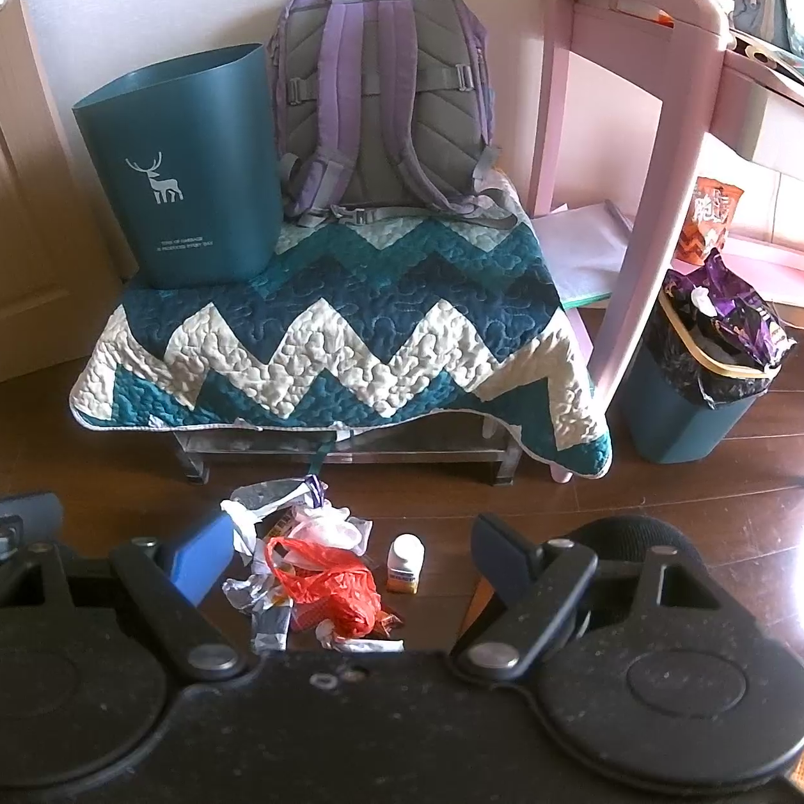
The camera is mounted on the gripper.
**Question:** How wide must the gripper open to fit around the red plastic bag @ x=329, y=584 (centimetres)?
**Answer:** That'd be about 15 centimetres.

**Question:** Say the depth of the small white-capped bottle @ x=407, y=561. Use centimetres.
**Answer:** That's 61 centimetres.

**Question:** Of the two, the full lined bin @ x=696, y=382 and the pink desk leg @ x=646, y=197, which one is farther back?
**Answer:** That would be the full lined bin.

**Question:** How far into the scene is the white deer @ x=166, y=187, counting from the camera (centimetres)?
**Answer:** 46 centimetres or so.

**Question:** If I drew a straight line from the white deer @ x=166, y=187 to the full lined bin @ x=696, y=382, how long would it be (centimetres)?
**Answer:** roughly 78 centimetres

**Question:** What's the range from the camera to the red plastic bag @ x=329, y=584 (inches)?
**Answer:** 25 inches, roughly.

